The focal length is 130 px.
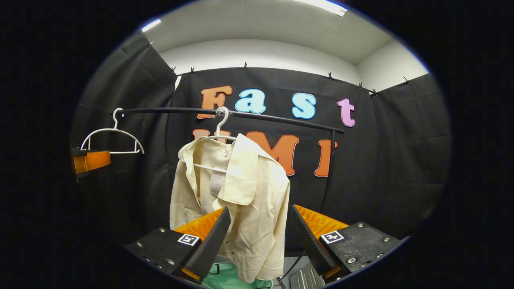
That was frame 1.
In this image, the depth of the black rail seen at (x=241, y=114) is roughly 429 mm.
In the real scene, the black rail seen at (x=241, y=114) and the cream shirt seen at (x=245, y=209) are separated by 343 mm, point to point.
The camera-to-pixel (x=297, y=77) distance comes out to 1041 mm.
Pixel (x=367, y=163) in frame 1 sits 872 mm from the camera.
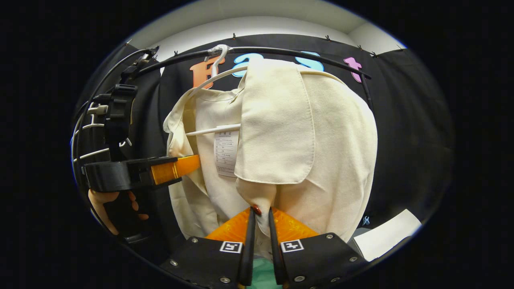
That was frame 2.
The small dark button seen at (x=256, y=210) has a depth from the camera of 133 mm.
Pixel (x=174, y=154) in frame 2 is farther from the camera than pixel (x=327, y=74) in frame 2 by 113 mm.
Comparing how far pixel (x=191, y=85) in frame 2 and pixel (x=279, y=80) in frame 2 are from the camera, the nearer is pixel (x=279, y=80) in frame 2.
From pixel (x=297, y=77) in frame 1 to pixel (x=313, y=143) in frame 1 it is 751 mm.
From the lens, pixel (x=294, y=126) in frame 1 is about 973 mm away.
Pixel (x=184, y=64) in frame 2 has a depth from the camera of 741 mm.
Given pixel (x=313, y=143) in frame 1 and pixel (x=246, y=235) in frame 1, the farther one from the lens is pixel (x=313, y=143) in frame 1.
